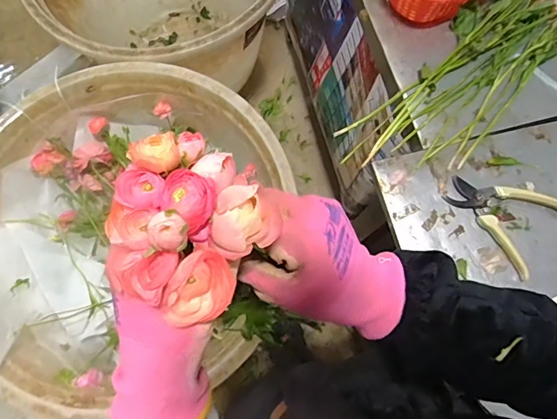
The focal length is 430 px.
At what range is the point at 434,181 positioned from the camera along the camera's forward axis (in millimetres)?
701

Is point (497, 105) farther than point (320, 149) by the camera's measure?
No

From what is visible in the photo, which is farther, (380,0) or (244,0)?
(244,0)

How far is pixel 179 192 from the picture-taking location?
22.2 centimetres

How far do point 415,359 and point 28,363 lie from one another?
2.791 ft

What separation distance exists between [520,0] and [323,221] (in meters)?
0.754

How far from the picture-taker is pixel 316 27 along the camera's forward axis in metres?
1.246

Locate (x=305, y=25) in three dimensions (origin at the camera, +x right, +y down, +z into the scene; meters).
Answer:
(0.084, -0.586, 1.331)

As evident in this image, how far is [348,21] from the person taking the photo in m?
1.061

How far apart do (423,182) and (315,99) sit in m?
0.764

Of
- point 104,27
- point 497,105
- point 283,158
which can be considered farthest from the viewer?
point 104,27

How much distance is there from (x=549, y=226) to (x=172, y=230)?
668 mm

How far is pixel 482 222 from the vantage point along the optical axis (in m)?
0.677

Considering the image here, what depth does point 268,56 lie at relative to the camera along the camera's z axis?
163.1 cm

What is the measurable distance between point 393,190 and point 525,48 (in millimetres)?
378

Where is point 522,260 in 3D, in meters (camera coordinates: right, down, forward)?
(0.352, 0.071, 0.662)

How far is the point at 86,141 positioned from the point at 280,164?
535 millimetres

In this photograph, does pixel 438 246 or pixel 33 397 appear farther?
pixel 33 397

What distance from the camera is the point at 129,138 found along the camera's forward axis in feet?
3.639

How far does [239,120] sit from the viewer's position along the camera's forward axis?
0.969m

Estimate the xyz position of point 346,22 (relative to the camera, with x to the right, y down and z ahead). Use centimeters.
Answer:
(17.1, -47.5, 106.7)

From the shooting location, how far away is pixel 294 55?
164.1cm

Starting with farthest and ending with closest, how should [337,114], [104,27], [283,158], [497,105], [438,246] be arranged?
1. [104,27]
2. [337,114]
3. [283,158]
4. [497,105]
5. [438,246]
